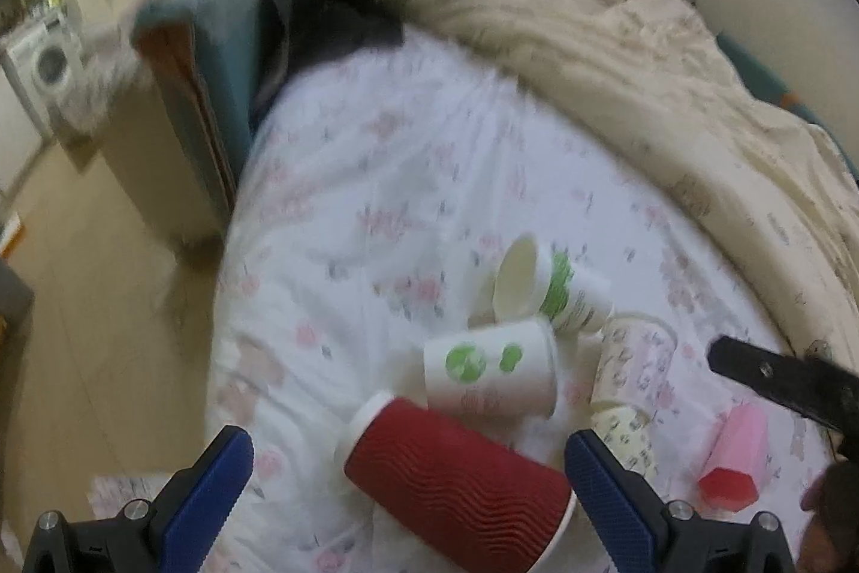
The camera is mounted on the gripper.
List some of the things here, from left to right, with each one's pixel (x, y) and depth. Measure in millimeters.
1. white green paper cup: [507, 370]; 214 mm
2. white green paper cup: [532, 278]; 247 mm
3. white patterned paper cup: [623, 429]; 210 mm
4. white patterned paper cup: [638, 350]; 232 mm

